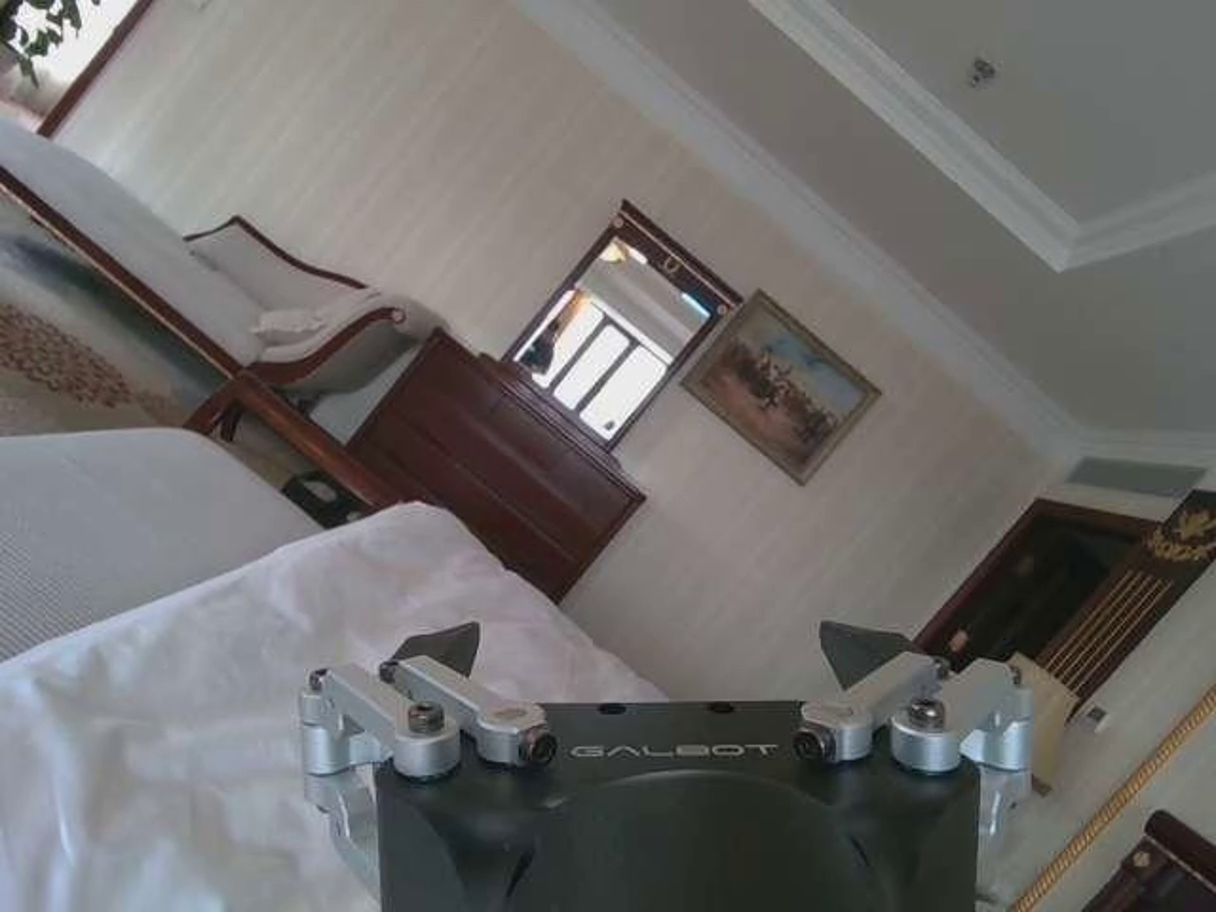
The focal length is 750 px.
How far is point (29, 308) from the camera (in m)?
2.650
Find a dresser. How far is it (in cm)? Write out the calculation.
Location: (462, 437)
Opposite edges: (397, 384), (604, 546)
Size in pixels = sqrt((604 - 397)**2 + (546 - 384)**2) = 263 px
True size ~ 114.6 cm
Depth = focal length * true size / size in pixels = 750 * 114.6 / 263 = 326.8 cm
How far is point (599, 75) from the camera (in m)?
3.601
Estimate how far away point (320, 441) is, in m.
1.769
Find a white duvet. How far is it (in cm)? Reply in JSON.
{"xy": [149, 760], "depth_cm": 55.9}
